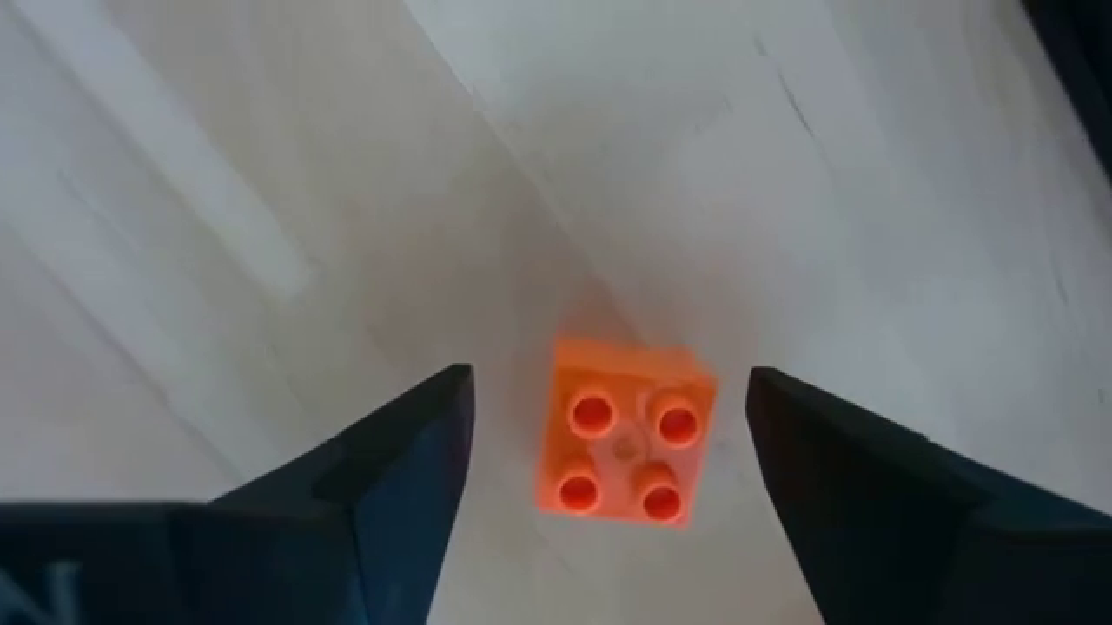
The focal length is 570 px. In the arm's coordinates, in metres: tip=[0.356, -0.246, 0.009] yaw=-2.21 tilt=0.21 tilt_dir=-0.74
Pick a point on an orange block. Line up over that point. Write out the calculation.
Orange block: at (629, 455)
Where the gripper would land: (607, 405)
Gap right in the image ≈ 0.004 m
Gap up in the image ≈ -0.011 m
Image right, in the arm's axes = (cos(yaw), sin(yaw)) = (cos(-2.21), sin(-2.21)) = (-0.597, -0.803)
Image up, in the arm's axes = (-sin(yaw), cos(yaw)) = (0.803, -0.597)
Move = gap right × image right + gap up × image up = 0.004 × (-0.597, -0.803) + (-0.011) × (0.803, -0.597) = (-0.011, 0.003) m
New position = tip + move = (0.356, -0.246) + (-0.011, 0.003) = (0.345, -0.243) m
Distance to move = √((-0.011)² + 0.003²) = 0.011 m
Lined up to begin with (within 0.02 m)? 0.011 < 0.02, so yes
